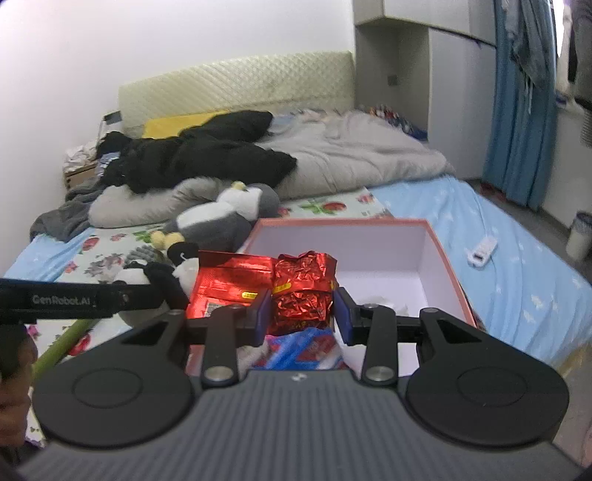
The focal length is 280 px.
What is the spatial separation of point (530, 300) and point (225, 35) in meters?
2.241

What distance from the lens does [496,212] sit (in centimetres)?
68.8

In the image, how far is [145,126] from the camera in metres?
1.700

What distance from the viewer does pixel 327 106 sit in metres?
1.931

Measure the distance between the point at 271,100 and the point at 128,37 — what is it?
4.308ft

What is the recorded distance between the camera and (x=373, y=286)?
488 mm

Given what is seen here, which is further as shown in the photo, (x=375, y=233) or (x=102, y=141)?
(x=102, y=141)

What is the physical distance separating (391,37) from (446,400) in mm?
2408

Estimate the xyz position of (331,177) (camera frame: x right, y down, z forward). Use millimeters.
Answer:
(95, -161, 822)

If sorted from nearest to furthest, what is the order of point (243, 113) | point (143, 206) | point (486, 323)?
point (486, 323), point (143, 206), point (243, 113)

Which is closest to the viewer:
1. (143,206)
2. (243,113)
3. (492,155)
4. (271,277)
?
(271,277)

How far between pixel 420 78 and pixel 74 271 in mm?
2233

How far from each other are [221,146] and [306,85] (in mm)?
1390

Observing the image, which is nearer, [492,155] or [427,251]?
[427,251]

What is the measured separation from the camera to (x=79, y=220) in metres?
0.768

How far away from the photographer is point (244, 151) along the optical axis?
28.97 inches

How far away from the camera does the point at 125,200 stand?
802 mm

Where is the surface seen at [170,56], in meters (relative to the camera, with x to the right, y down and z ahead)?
(-0.974, -1.309, 1.602)

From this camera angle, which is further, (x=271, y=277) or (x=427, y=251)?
(x=427, y=251)

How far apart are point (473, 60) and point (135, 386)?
238.3 centimetres

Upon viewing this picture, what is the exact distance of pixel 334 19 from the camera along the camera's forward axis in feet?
5.480

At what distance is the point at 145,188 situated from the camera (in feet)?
2.696

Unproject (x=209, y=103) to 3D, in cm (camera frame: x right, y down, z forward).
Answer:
(-66.7, -93.2, 179.5)
